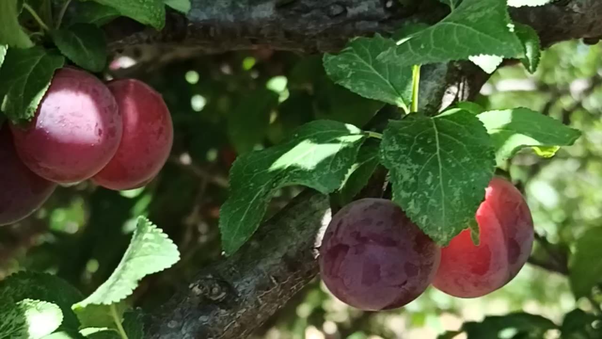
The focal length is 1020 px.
From the image, the width of the plum at <376, 256> is estimated at 1.7 in.
In this image, the depth of the plum at <376, 256> is roughly 15.0 in.
Going straight from the dark green leaf at <286, 168> to the fruit cluster at <415, 260> covers 2.4 in.
The actual length of the fruit cluster at <415, 260> is close to 3.2 in.
The object referred to as the dark green leaf at <286, 168> is roughly 2.5 in long.
